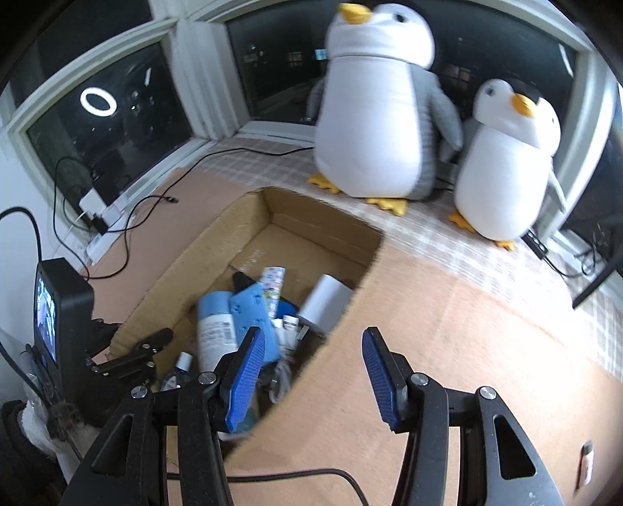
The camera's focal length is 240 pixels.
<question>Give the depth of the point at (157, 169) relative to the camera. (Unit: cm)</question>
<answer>45.2</answer>
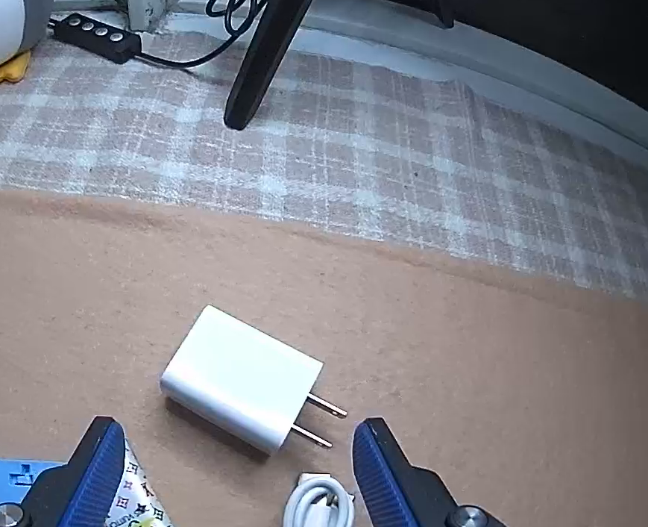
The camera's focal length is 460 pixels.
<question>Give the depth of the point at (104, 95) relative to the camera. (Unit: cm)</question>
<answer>22.9</answer>
